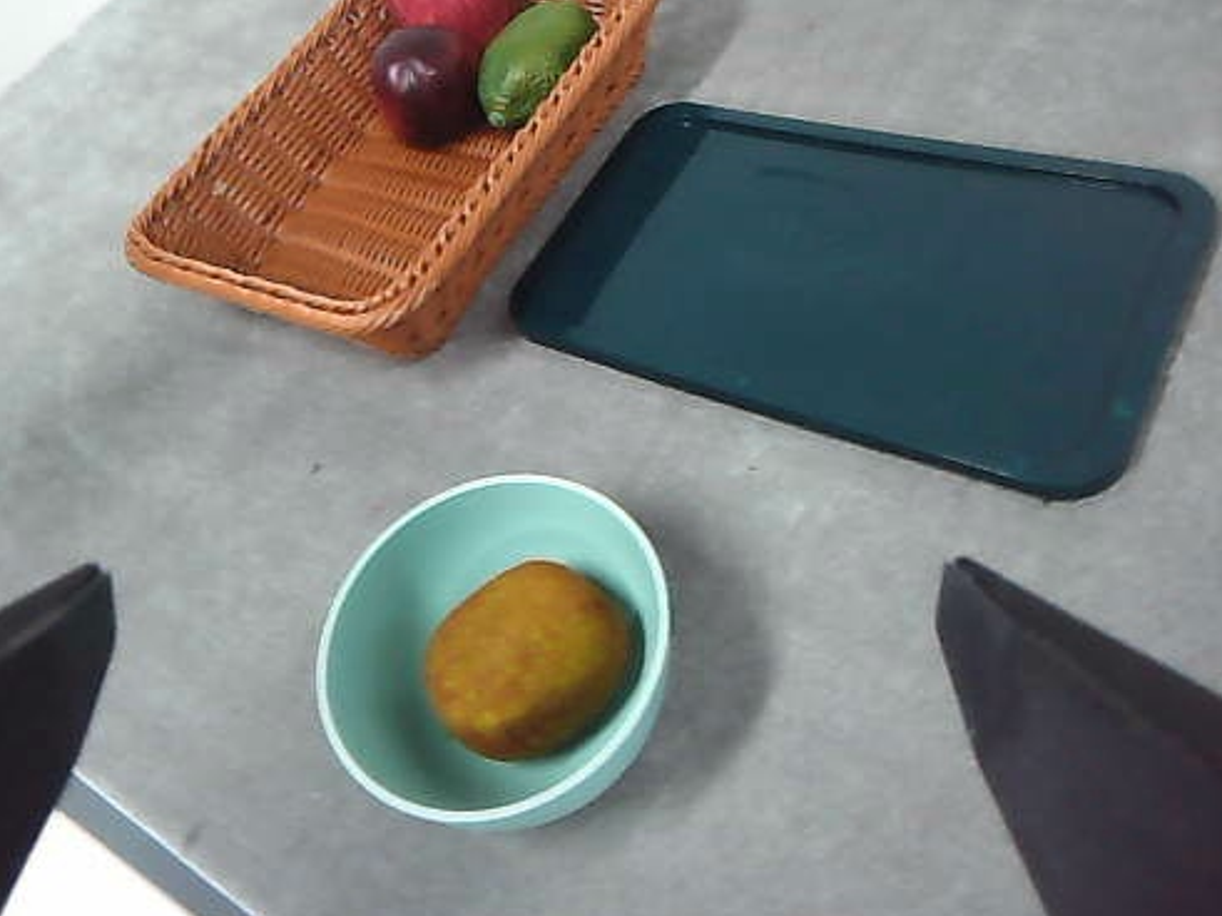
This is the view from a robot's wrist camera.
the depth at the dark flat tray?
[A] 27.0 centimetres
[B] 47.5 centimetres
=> B
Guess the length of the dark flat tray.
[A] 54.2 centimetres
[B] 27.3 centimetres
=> B
